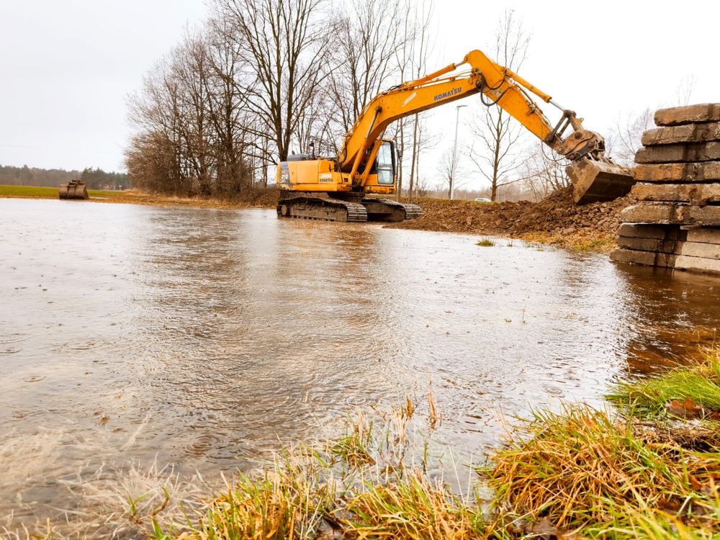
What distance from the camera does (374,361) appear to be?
2.58 meters

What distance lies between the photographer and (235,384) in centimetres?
218

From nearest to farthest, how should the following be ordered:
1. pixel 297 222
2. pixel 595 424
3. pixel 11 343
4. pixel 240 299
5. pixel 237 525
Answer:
1. pixel 237 525
2. pixel 595 424
3. pixel 11 343
4. pixel 240 299
5. pixel 297 222

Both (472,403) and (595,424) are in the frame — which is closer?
(595,424)

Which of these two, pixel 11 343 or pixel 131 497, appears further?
pixel 11 343

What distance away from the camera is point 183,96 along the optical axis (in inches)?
1452

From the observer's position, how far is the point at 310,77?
2922 cm

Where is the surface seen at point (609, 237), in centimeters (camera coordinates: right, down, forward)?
(553, -73, 997)

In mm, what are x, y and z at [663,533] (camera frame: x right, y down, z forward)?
(574, 498, 851)

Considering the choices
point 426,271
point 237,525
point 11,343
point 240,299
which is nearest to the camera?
point 237,525

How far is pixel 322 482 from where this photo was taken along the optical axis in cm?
144

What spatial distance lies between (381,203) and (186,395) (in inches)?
615

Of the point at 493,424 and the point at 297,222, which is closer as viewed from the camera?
the point at 493,424

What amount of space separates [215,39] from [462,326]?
112 feet

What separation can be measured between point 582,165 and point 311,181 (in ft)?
32.6

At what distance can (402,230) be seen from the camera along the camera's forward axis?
1359cm

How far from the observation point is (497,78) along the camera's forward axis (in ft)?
39.5

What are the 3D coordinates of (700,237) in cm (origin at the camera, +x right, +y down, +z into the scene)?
(493, -46, 651)

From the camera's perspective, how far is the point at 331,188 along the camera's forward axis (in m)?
16.7

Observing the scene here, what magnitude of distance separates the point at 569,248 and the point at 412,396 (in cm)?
882

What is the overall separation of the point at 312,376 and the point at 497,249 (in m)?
7.55

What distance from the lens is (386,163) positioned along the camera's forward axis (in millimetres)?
17141

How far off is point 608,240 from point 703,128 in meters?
3.93
